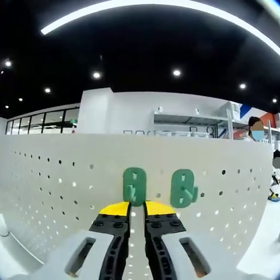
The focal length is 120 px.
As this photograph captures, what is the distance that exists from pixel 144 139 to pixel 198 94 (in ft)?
10.551

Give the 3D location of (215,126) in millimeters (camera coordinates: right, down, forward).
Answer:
(1705, -325, 2431)

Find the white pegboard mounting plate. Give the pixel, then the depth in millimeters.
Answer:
(48, 186), 138 millimeters

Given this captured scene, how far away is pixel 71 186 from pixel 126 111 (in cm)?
265.8

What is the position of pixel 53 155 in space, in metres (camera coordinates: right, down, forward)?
(-0.120, 0.021, 0.141)

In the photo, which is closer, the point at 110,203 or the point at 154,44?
the point at 110,203

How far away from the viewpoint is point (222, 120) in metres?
1.955

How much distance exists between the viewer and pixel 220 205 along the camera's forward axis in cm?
11.1

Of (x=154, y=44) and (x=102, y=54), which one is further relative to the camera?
(x=102, y=54)

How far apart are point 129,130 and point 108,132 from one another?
1.536ft

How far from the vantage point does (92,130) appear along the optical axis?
2.427 meters

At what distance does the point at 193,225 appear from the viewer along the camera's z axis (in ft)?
0.368

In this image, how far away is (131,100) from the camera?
8.930ft

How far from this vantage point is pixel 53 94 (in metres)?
3.190

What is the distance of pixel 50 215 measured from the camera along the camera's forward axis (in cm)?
13.2

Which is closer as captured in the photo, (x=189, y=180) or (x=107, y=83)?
(x=189, y=180)

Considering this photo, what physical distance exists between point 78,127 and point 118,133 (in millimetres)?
891

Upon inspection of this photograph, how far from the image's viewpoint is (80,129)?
2.463 m
